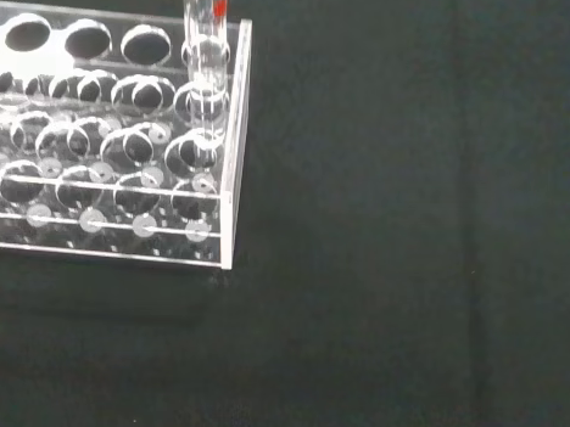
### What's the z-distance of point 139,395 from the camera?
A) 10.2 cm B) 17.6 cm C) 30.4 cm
C

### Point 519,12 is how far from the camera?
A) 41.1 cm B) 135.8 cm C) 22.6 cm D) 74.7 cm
A

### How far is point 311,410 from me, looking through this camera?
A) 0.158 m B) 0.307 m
B

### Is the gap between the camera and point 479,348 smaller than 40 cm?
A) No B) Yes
B

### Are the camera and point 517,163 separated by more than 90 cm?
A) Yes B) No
B

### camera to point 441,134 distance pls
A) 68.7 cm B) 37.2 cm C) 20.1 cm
B

